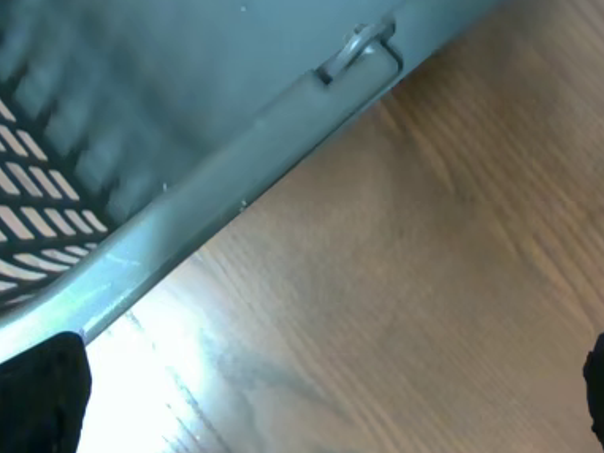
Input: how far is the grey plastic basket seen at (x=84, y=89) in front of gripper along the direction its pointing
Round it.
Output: 30 centimetres
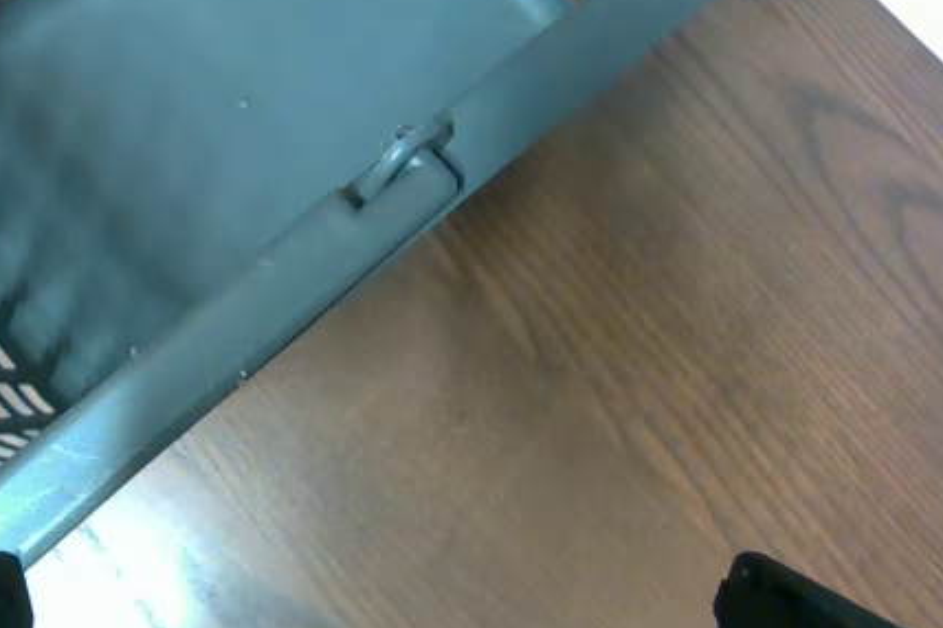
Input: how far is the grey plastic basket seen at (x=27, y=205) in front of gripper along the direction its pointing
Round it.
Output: 31 centimetres
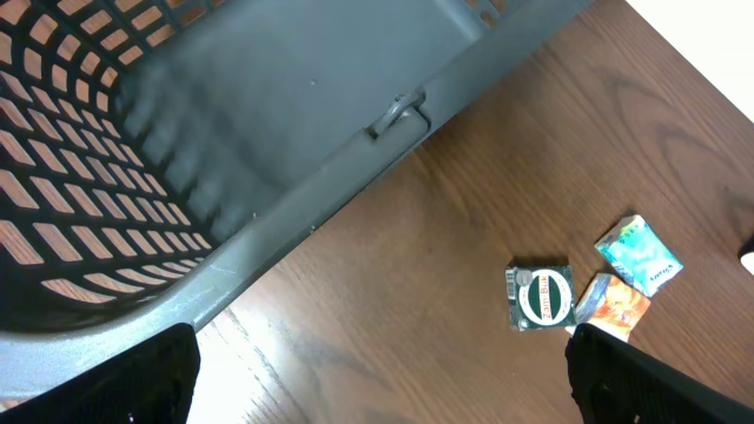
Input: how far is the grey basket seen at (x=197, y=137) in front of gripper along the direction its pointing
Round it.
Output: 31 centimetres
